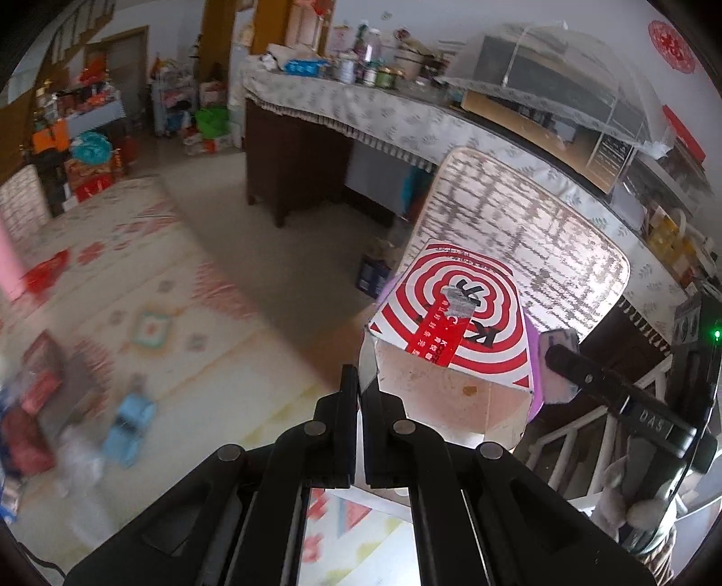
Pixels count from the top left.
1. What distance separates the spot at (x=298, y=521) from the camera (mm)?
48 millimeters.
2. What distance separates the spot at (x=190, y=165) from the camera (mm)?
2000 millimeters.
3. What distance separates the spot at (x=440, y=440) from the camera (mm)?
69 millimeters.
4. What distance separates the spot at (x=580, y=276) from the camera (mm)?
363 millimeters.
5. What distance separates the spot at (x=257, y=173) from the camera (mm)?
1437 millimeters.
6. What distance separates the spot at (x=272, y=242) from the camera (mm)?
1464 millimeters.
